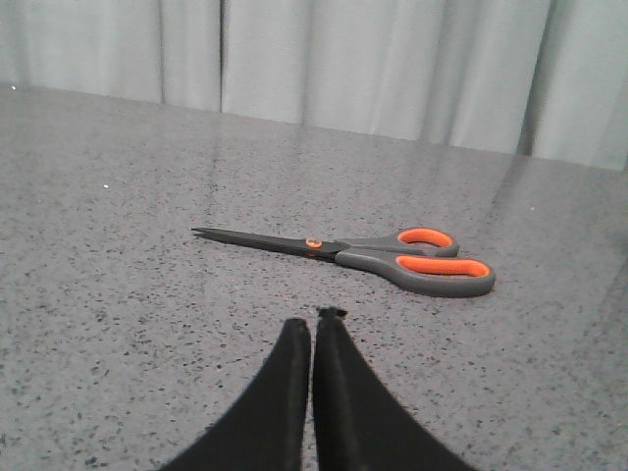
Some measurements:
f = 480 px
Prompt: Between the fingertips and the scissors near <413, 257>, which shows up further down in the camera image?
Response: the fingertips

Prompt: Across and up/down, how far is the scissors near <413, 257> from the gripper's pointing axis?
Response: right 6.8 cm, down 6.6 cm

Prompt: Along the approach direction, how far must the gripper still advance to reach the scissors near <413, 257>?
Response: 19.2 cm

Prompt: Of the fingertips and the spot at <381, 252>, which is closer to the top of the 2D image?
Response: the spot at <381, 252>

